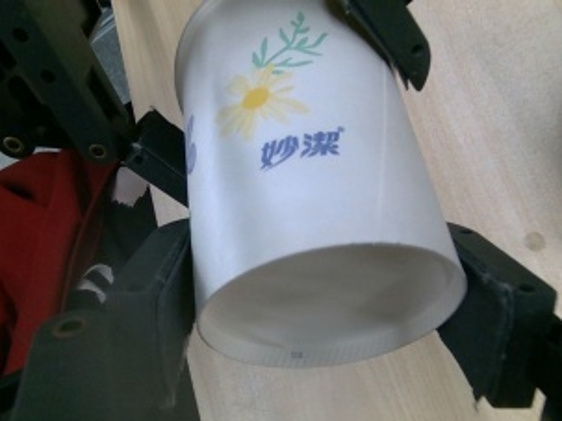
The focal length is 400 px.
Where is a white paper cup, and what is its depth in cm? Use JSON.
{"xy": [331, 279], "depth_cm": 6.5}
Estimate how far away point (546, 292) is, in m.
0.064
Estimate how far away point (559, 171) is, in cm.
13.7
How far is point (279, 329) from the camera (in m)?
0.079
